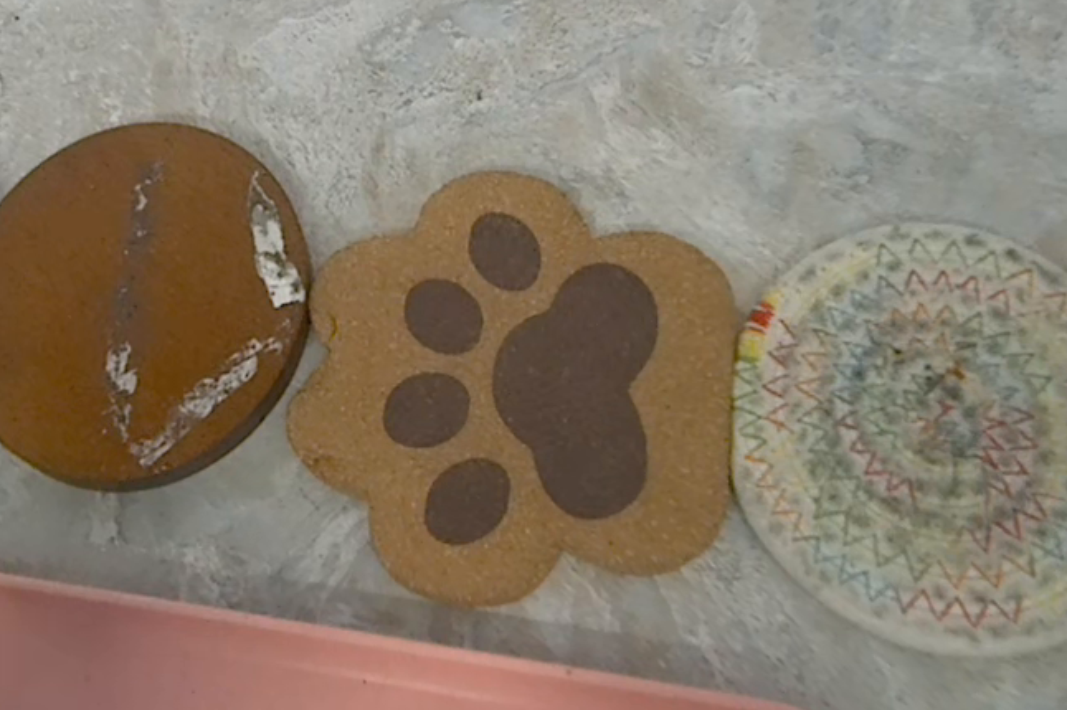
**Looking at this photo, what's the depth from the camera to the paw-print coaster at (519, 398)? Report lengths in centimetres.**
It's 31.5 centimetres away.

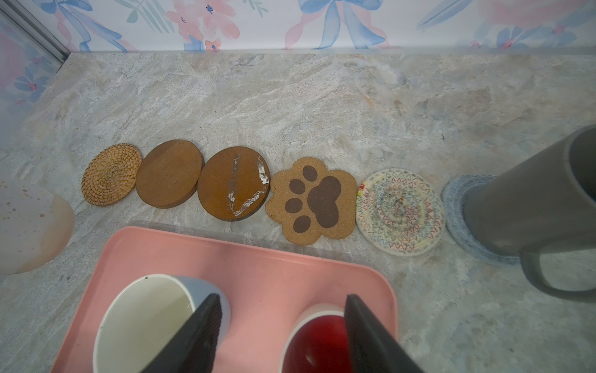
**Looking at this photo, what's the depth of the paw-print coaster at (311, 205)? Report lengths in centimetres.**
It's 29.0 centimetres away.

